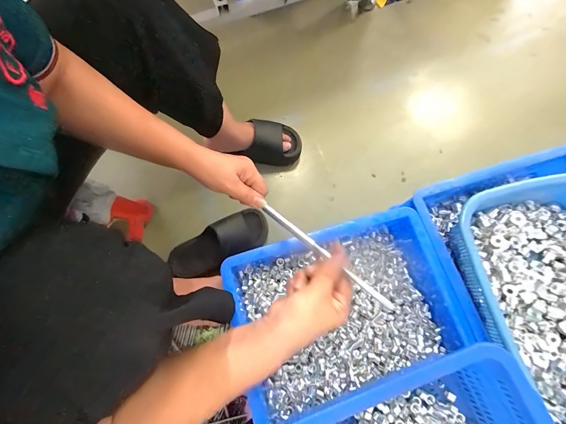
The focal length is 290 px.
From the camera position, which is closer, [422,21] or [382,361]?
[382,361]

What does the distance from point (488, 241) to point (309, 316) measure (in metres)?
0.321

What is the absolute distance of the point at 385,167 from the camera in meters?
0.816

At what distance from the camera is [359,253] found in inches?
19.45

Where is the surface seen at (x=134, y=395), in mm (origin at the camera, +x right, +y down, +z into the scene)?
(-147, 180, 279)

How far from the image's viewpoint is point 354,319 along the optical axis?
1.490ft

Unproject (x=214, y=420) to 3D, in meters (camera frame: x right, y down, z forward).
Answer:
(-0.123, 0.366, 0.513)

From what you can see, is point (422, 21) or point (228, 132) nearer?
point (228, 132)

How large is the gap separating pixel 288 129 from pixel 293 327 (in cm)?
56.2

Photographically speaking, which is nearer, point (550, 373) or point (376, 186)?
point (550, 373)

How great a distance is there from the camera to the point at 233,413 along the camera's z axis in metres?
0.532

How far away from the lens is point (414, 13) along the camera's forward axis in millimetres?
929

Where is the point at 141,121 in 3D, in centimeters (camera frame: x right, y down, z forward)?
(-18.5, -11.9, 35.5)

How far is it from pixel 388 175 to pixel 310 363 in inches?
21.90

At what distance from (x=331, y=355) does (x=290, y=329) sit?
6.23 inches

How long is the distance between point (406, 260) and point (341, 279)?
20.1 cm

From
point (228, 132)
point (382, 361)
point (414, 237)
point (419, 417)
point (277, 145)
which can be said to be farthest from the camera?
point (277, 145)

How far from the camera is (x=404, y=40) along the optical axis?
0.896 m

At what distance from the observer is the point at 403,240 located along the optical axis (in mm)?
503

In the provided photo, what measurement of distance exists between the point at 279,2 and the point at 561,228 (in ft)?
2.656

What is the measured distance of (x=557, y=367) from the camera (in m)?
0.411

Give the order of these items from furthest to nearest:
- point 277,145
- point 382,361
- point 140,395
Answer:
point 277,145
point 382,361
point 140,395

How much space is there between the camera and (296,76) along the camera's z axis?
85.9 cm
